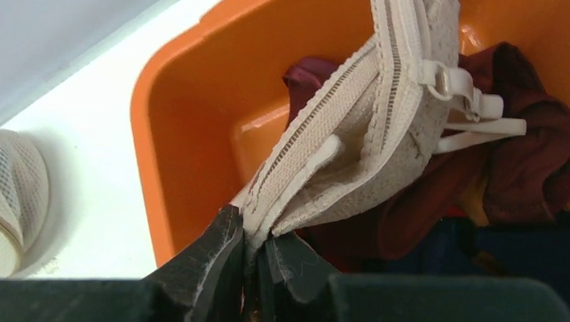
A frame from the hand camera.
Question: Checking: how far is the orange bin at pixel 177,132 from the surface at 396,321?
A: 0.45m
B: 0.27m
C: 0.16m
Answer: B

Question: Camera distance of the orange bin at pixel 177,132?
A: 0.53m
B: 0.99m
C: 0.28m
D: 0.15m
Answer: C

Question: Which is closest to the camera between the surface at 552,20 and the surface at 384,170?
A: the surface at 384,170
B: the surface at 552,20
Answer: A

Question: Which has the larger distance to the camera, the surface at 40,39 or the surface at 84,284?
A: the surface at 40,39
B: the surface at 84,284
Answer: A

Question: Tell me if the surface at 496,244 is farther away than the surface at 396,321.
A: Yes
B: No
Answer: A

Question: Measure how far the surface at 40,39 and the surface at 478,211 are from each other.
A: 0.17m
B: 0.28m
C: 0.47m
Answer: C

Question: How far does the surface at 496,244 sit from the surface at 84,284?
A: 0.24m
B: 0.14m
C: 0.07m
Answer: A

